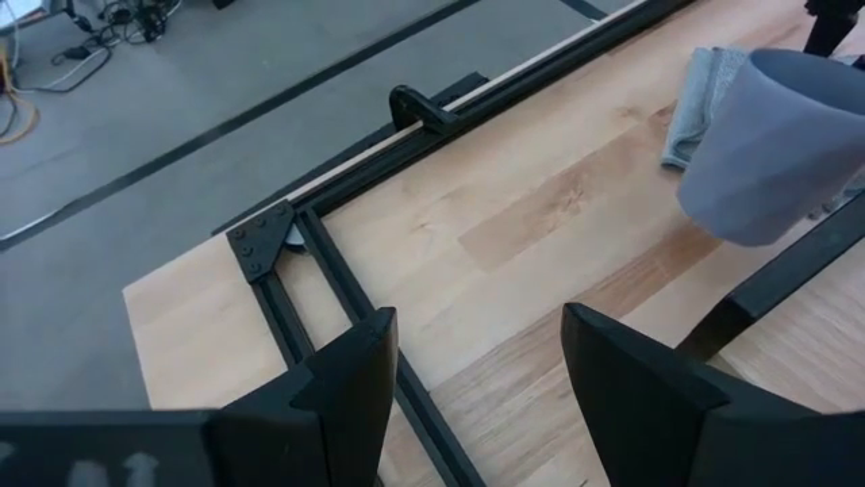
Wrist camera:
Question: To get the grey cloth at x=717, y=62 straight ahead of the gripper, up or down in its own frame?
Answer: up

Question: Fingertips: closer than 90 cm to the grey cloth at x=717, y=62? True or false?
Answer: true

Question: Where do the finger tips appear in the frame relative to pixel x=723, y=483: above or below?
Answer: above

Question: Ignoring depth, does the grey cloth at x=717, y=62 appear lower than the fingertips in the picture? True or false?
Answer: false

